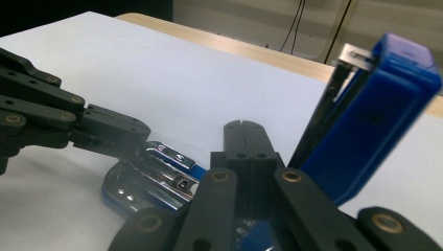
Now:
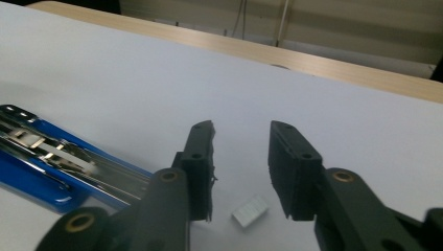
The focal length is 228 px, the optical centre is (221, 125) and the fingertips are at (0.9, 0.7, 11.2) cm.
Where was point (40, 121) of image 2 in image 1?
[195, 167]
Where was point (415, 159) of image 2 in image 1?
out of view
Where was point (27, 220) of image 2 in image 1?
out of view
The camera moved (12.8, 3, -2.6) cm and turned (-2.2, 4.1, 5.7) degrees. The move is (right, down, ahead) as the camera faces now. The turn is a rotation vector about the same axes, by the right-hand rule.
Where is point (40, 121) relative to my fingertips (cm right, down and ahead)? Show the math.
Match in image 1: (195, 167)
Lens distortion: small
Without the rotation = (195, 167) rotated by (2.2, -4.1, -5.7) degrees = (182, 162)
Disparity in x = 182 - 40 = 142 px
Pixels from centre = 182 - 221 = -39 px
Depth = (focal length × move right - pixels from centre × move ahead) / disparity = (228 × 12.8 - (-39) × (-2.6)) / 142 = (2918.4 - 101.4) / 142 = 2817 / 142 = 19.8 cm
Right of the camera ≈ -15.9 cm
Down from the camera ≈ -0.3 cm
Offset = (right, down, depth) - fingertips = (-15.9, -0.3, 19.8) - (0.9, 0.7, 11.2) = (-16.8, -1.0, 8.6) cm
Is that point where the fingertips would close? no
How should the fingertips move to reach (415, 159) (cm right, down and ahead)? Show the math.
Match in image 1: out of view, so can't triangulate
Estimated depth ≈ 19.9 cm
Right of the camera ≈ 17.1 cm
Down from the camera ≈ 3.0 cm
Offset = (right, down, depth) - fingertips = (17.1, 3.0, 19.9) - (0.9, 0.7, 11.2) = (16.2, 2.3, 8.7) cm
Is that point where the fingertips would close? no
